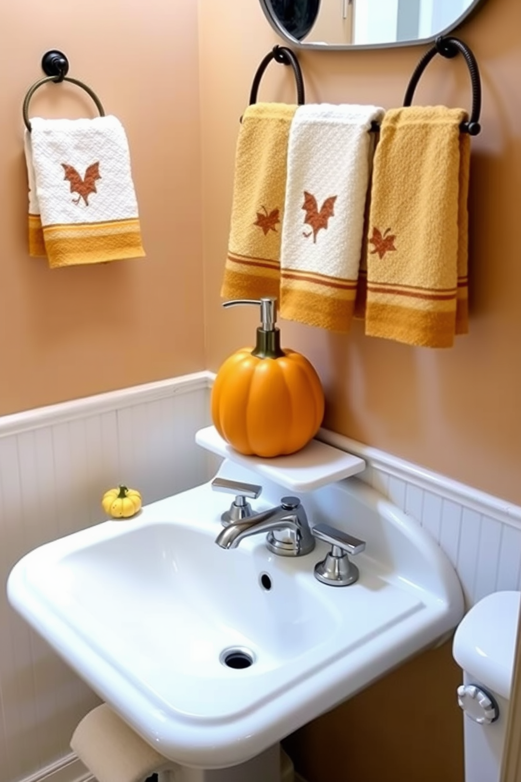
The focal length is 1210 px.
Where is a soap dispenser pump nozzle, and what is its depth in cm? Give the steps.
Pixel: (266, 327)
Edge pixels: (254, 299), (275, 357)
Size in the image = sqrt((275 - 254)**2 + (357 - 299)**2) = 62 px
Actual size ~ 8.5 cm
Distance = focal length * actual size / size in the image = 1210 * 8.5 / 62 = 165.9 cm
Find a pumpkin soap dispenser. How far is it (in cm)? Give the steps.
Pixel: (266, 393)
Edge pixels: (260, 299), (271, 456)
Size in the image = sqrt((271 - 260)**2 + (456 - 299)**2) = 157 px
Actual size ~ 21.2 cm
Distance = focal length * actual size / size in the image = 1210 * 21.2 / 157 = 163.4 cm
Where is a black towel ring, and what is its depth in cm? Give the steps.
Pixel: (473, 70)
Edge pixels: (434, 44), (480, 130)
Size in the image = sqrt((480 - 434)**2 + (130 - 44)**2) = 98 px
Actual size ~ 11.4 cm
Distance = focal length * actual size / size in the image = 1210 * 11.4 / 98 = 140.8 cm
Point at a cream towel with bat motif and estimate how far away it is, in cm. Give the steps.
Pixel: (325, 213)
Edge pixels: (313, 325), (335, 106)
Size in the image = sqrt((335 - 313)**2 + (325 - 106)**2) = 220 px
Actual size ~ 28.0 cm
Distance = focal length * actual size / size in the image = 1210 * 28.0 / 220 = 154.0 cm
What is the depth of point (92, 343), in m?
1.787
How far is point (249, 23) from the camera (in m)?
1.678
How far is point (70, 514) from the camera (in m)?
1.835
